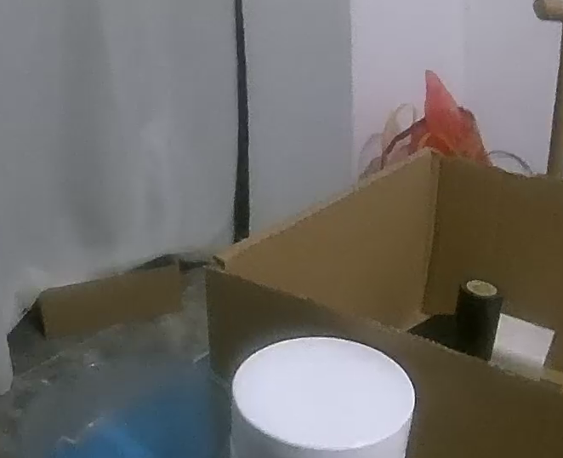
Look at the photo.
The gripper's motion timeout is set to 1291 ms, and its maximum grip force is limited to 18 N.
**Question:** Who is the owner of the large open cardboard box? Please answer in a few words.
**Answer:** Cannot be determined from the photo

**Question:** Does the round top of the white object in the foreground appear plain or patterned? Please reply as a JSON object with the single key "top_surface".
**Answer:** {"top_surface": "plain"}

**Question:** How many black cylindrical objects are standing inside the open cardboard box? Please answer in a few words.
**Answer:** One black cylinder

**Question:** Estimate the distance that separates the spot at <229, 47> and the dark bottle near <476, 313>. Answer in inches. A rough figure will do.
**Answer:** 47

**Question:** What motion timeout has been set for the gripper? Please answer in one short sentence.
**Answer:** The gripper's motion timeout is set to 1291 ms.

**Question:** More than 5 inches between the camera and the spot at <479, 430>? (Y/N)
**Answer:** Y

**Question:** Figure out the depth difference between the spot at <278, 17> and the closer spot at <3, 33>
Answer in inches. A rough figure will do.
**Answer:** 11

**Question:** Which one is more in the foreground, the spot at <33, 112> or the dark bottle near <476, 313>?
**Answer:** dark bottle near <476, 313>

